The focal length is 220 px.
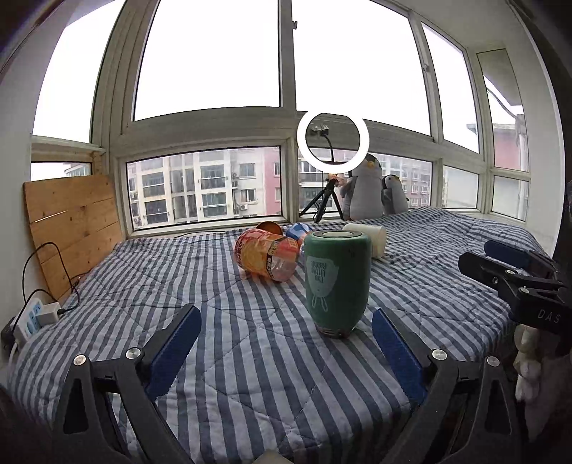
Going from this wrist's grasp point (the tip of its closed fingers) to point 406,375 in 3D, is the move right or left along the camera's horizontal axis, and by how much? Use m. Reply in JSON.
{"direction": "right", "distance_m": 0.048}

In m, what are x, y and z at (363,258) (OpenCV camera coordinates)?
(0.078, 0.016, 0.217)

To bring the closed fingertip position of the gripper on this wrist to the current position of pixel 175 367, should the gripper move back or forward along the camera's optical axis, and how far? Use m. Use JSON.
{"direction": "back", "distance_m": 0.054}

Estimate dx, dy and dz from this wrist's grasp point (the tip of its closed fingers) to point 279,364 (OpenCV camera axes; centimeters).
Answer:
(-0.7, 9.1, 7.3)

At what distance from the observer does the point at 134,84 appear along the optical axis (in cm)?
52.2

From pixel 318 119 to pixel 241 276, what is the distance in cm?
64.9

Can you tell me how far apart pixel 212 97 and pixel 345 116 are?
0.52 m

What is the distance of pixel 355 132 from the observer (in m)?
0.78

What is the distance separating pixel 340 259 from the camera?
0.21 metres

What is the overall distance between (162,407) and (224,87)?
0.92 m

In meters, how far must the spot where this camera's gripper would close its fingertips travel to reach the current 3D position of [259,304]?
0.20

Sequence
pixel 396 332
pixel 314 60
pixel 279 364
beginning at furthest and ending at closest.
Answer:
1. pixel 314 60
2. pixel 279 364
3. pixel 396 332

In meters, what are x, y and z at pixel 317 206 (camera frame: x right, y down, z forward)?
(0.116, -0.139, 0.824)

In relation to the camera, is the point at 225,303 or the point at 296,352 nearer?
the point at 296,352

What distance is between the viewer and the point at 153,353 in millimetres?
67

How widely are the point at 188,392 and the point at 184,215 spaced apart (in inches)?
29.80

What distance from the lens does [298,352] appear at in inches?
8.68

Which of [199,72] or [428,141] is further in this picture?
[428,141]

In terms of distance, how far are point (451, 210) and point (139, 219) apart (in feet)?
5.77

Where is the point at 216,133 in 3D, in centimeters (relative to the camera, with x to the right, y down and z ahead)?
(-24.9, -39.0, 68.7)

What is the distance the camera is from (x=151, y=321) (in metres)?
0.26

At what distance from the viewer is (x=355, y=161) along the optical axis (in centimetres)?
69.4

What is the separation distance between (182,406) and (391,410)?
0.626 ft

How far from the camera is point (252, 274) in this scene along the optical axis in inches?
16.34

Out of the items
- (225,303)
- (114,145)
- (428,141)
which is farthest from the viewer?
(428,141)

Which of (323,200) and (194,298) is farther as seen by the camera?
(323,200)

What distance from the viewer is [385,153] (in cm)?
90.2
